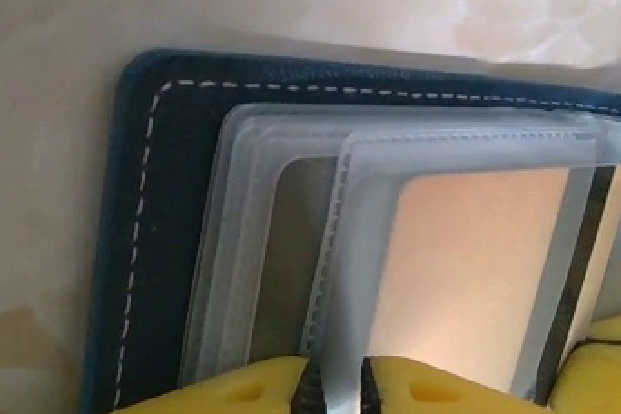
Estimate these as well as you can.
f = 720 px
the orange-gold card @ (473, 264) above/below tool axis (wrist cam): Up by 0.7 cm
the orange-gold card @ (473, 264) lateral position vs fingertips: Right by 2.0 cm
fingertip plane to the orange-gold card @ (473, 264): 1.8 cm
